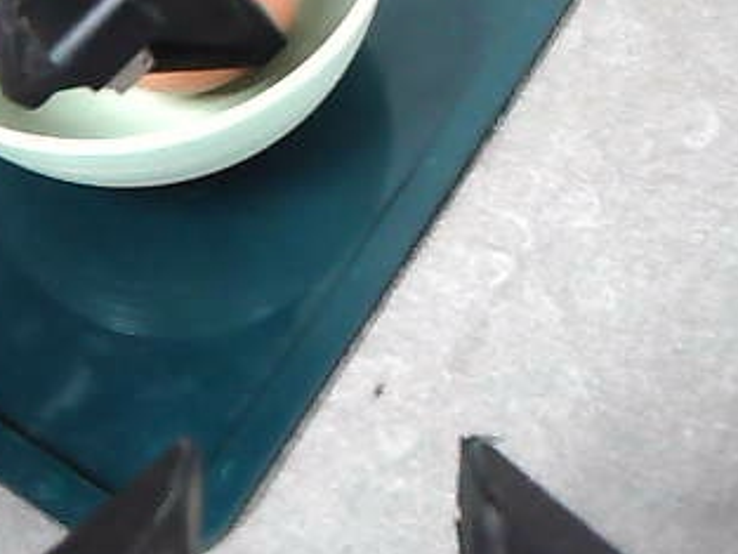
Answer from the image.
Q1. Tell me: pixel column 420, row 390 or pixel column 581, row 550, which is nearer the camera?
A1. pixel column 581, row 550

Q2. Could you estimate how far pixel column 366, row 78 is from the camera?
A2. 306 mm

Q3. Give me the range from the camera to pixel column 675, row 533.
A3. 258 mm

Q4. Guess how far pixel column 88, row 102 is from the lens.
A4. 296 mm

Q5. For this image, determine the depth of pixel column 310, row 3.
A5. 291 mm

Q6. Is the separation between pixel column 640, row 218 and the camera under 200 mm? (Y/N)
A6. N

